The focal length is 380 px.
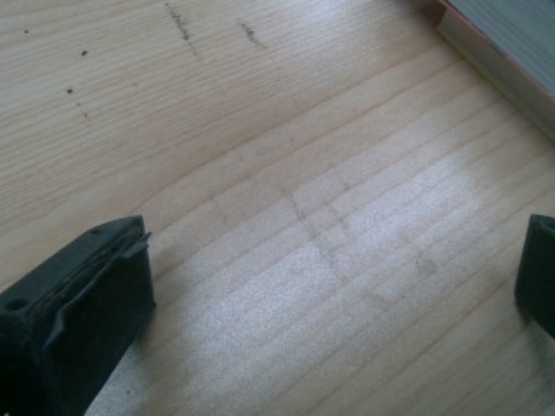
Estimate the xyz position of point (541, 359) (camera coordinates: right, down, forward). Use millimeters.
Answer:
(64, 37, 88)

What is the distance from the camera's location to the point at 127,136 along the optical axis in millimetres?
121

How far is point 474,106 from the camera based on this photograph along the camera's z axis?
120 millimetres

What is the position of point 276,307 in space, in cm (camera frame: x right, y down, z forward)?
(0.0, 2.6, 9.6)

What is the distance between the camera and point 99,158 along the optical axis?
0.118m

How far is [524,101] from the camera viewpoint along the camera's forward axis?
0.116 meters

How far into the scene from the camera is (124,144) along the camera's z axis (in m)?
0.120

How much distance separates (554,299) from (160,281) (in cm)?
9.1

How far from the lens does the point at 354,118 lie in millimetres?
120

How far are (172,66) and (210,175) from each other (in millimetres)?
48

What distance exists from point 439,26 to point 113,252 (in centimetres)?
13.1

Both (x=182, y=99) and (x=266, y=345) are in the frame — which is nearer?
(x=266, y=345)

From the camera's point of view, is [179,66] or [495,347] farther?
[179,66]

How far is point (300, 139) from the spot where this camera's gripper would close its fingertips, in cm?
3.0

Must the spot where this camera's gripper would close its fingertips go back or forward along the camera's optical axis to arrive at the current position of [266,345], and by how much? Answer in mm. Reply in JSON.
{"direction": "back", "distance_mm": 20}

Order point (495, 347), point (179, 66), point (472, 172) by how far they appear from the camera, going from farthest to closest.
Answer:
1. point (179, 66)
2. point (472, 172)
3. point (495, 347)

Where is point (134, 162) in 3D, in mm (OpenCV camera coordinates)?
(-44, -14, 117)

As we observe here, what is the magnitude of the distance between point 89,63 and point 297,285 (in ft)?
0.355

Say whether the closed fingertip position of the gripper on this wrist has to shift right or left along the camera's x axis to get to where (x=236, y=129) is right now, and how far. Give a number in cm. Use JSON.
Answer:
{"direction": "left", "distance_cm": 2.7}

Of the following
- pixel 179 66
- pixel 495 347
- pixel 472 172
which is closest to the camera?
pixel 495 347

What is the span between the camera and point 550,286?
7.4cm

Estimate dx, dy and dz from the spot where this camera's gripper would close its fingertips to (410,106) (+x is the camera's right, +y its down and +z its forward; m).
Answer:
(0.029, -0.041, 0.008)

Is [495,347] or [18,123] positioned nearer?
[495,347]

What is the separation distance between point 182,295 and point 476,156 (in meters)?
0.095

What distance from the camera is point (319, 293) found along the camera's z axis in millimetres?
97

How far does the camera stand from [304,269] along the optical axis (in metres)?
0.100

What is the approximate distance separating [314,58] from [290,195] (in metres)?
0.055
